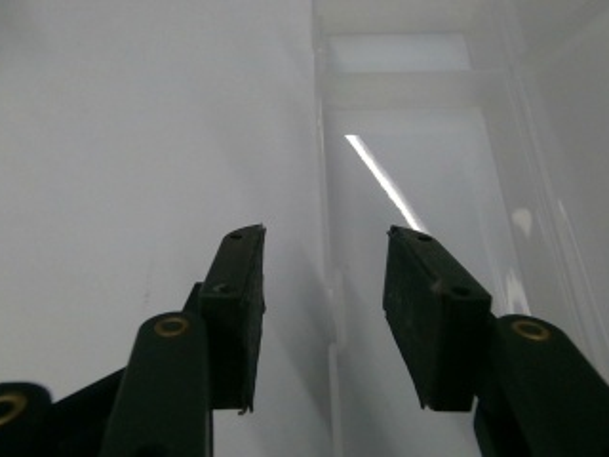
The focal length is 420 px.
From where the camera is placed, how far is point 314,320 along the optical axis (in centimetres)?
14.0

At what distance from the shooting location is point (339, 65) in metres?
0.18

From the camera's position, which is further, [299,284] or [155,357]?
[299,284]

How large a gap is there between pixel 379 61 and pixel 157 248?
123 millimetres

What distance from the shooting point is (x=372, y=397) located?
0.13 meters

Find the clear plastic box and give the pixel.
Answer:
[415, 191]

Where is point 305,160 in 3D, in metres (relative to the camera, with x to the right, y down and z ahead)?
(0.000, -0.027, 0.163)

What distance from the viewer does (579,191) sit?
160 mm

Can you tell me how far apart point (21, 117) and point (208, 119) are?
80mm

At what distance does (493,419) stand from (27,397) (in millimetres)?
70

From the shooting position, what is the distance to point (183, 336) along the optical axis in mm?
66

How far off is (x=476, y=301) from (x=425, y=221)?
0.281 feet

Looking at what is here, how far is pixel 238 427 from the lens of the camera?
0.13 m

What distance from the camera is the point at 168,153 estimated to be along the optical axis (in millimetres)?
163

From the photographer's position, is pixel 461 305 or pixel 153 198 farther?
pixel 153 198

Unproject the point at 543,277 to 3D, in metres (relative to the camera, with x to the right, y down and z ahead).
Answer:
(0.083, 0.017, 0.147)

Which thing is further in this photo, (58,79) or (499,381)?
(58,79)

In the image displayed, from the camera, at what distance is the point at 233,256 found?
0.09m
